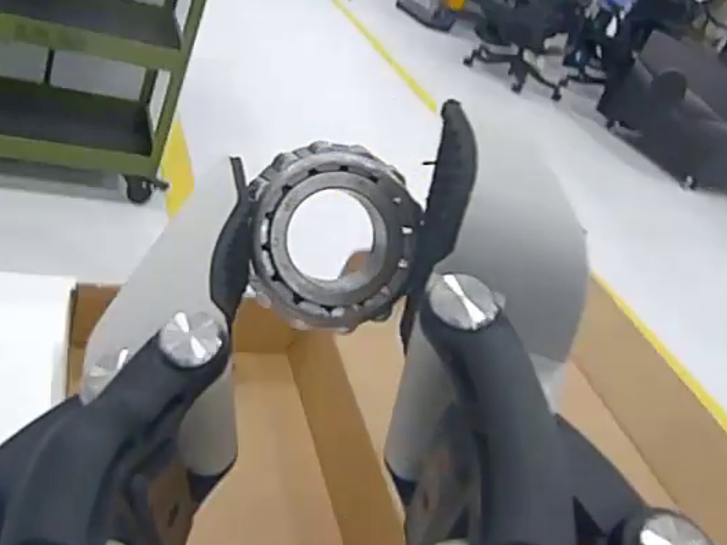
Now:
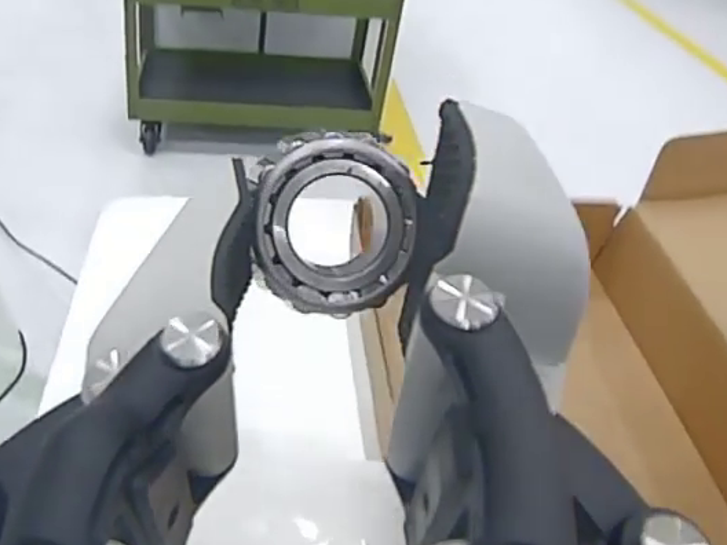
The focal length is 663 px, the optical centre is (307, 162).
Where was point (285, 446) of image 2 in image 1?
out of view
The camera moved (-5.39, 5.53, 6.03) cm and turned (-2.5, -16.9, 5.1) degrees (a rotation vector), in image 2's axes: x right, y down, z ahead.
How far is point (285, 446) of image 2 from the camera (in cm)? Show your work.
In image 1: out of view, so can't triangulate
Estimated depth ≈ 39.9 cm
